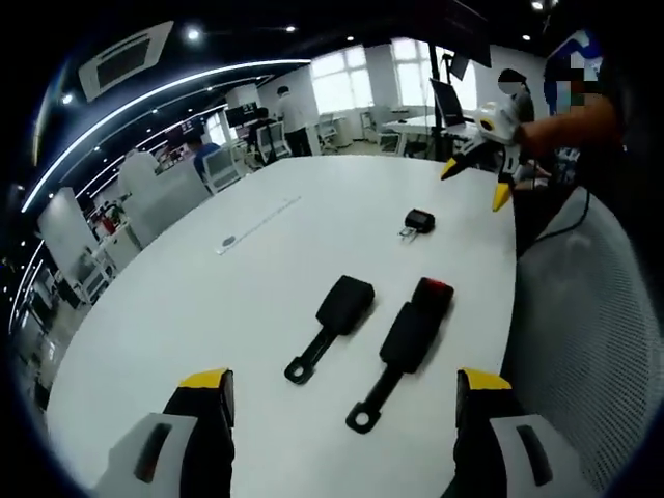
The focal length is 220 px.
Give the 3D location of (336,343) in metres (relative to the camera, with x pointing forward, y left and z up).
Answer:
(0.265, 0.006, -0.102)

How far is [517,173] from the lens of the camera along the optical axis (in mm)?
251

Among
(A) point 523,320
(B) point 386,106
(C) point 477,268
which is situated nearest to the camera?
(A) point 523,320

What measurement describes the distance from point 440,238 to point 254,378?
0.383 metres

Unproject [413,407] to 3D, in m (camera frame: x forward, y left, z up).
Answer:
(0.190, -0.077, -0.154)

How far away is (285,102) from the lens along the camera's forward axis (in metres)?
2.630

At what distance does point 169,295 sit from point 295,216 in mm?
367

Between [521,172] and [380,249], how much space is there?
11.48 inches

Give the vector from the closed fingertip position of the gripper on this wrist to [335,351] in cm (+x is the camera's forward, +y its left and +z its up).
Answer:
(14.2, 1.1, -5.1)

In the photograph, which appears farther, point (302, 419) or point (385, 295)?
point (385, 295)

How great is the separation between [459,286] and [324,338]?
0.208m

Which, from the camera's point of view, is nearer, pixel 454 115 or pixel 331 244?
pixel 331 244

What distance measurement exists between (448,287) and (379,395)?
0.524ft

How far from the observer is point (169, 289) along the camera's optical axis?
1.316ft

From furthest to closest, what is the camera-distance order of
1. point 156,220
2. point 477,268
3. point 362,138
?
point 362,138 > point 156,220 > point 477,268

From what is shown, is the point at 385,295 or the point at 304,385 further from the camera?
the point at 385,295

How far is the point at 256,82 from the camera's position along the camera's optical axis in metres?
4.037

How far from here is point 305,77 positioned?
380.0cm

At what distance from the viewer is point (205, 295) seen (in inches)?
14.56

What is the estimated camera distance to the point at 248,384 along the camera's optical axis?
0.233 metres

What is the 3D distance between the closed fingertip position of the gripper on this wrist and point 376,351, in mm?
146

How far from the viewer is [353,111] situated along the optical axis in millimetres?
3935

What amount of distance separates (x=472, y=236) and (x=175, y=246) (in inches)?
31.95

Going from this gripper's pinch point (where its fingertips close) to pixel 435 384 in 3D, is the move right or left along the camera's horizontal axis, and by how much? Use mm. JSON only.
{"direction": "right", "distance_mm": 101}

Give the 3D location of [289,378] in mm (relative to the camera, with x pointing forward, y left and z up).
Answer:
(233, 62, -138)

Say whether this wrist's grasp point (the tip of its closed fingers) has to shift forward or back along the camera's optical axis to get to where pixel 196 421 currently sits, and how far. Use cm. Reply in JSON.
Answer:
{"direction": "back", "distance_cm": 6.4}

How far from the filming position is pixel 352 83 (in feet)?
11.688
